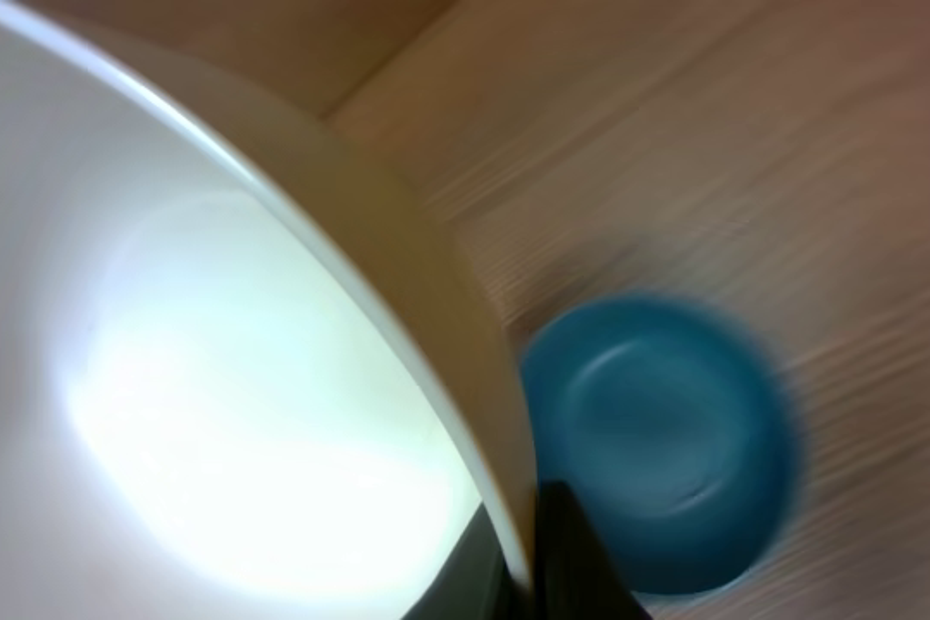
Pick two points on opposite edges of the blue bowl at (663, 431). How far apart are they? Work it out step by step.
Physical size ≈ 18.0 cm
Edge pixels: (568, 313), (763, 554)
Size in pixels = √((763 − 568)² + (554 − 313)²) = 310 px
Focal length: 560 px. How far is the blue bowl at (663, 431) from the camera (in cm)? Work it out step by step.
Distance from the camera = focal length × physical size / size in pixels = 560 × 18.0 / 310 = 32.5 cm
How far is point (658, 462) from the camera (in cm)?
35.9
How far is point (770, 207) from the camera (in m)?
0.353
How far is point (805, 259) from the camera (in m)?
0.342
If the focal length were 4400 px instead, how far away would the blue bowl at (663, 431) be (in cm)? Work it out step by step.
Distance from the camera = focal length × physical size / size in pixels = 4400 × 18.0 / 310 = 255.5 cm
